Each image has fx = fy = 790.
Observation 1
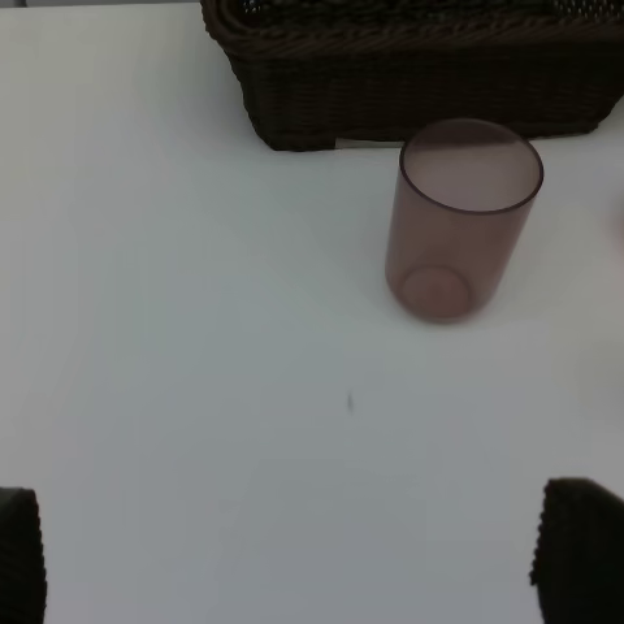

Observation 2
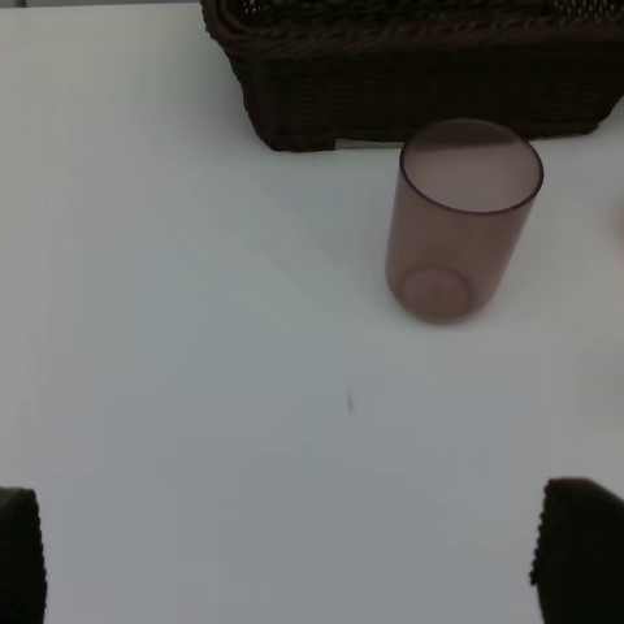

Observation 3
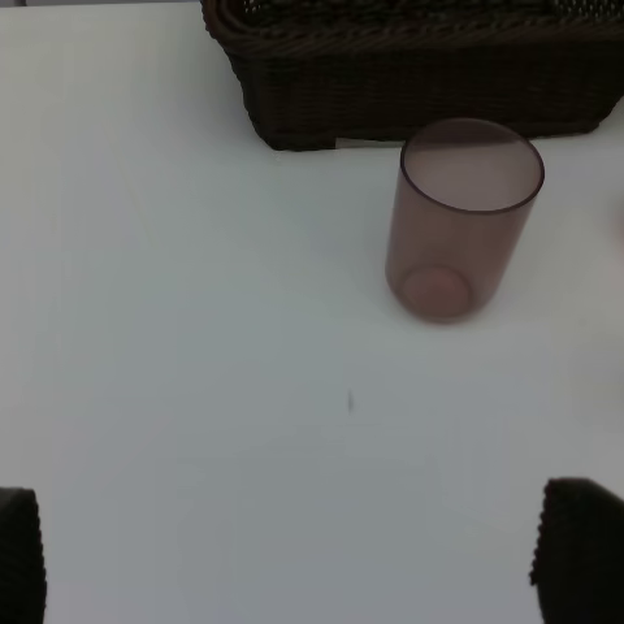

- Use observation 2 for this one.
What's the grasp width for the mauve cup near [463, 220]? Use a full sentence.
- The real-world width of the mauve cup near [463, 220] is close to 2.6 inches.
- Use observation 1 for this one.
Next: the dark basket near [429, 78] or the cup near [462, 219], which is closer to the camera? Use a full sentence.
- Out of the dark basket near [429, 78] and the cup near [462, 219], closest to the camera is the cup.
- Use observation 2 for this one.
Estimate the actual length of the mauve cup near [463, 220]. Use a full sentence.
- At full length, the mauve cup near [463, 220] measures close to 4.4 inches.
